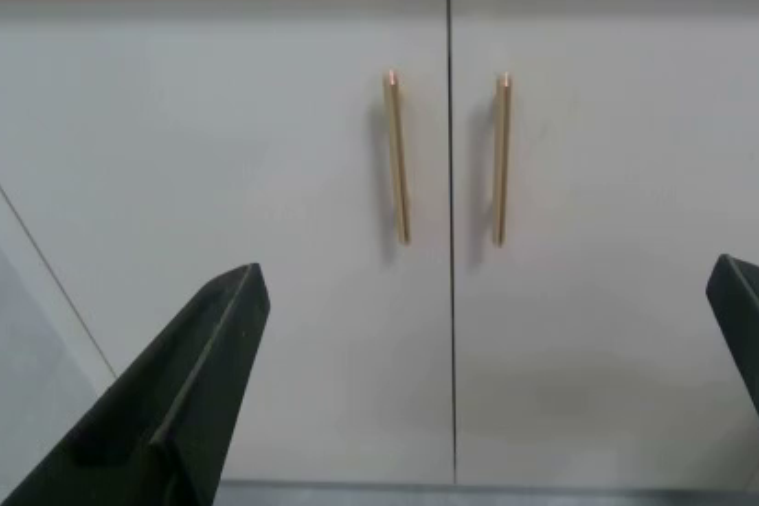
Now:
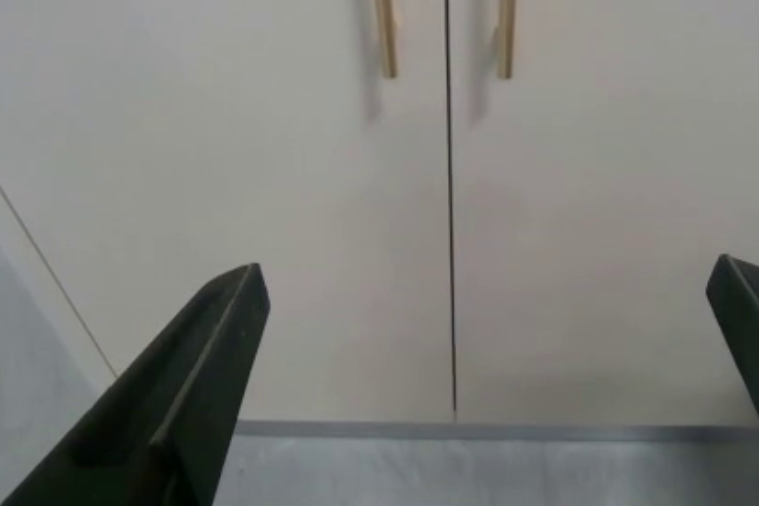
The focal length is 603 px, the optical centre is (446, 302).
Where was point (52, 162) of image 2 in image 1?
[118, 291]
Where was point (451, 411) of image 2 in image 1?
[451, 475]
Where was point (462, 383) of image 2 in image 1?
[461, 454]
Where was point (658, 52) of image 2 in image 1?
[624, 222]
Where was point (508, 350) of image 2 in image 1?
[502, 430]
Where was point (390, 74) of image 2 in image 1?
[404, 237]
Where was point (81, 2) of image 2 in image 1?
[154, 184]
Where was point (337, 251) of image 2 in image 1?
[355, 356]
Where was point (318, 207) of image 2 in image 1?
[341, 324]
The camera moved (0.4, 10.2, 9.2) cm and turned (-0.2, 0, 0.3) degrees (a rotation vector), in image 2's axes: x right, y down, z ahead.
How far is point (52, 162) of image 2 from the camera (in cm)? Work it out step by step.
Same point in image 1: (118, 291)
Lens distortion: small
With the camera's turn undone = (118, 291) rotated by (0.2, 0, -0.3) degrees = (118, 291)
Shift in y = 291 - 162 = 129 px
Pixels from centre = 291 - 302 = -11 px
Depth = (focal length * move down - pixels from centre * move ahead) / shift = (603 * 10.2 - (-11) * 9.2) / 129 = (6150.6 - (-101.2)) / 129 = 6251.8 / 129 = 48.5 cm
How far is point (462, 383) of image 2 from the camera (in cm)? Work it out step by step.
Same point in image 1: (461, 454)
Lens distortion: small
With the camera's turn undone = (461, 454) rotated by (0.2, 0, -0.3) degrees = (462, 452)
Shift in y = 452 - 383 = 69 px
Pixels from centre = 452 - 302 = 150 px
Depth = (focal length * move down - pixels from centre * move ahead) / shift = (603 * 10.2 - 150 * 9.2) / 69 = (6150.6 - 1380) / 69 = 4770.6 / 69 = 69.1 cm
